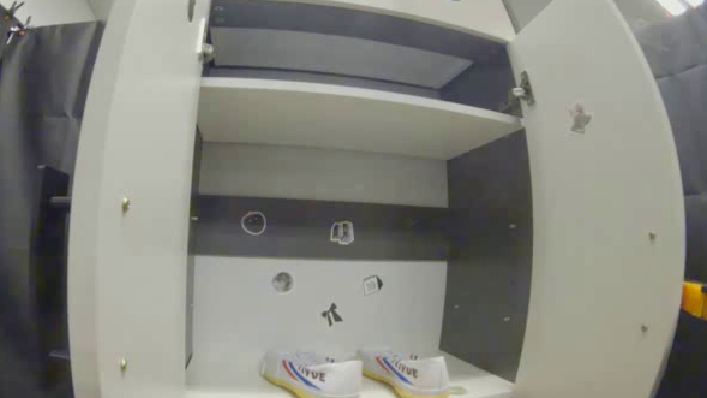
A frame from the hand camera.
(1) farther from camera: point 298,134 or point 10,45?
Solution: point 10,45
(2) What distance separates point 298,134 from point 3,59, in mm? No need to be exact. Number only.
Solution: 1165
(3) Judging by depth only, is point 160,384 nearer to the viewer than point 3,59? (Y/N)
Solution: Y
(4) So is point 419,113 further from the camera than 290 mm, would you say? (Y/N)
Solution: Y
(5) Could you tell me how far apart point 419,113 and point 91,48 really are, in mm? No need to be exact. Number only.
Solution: 1124
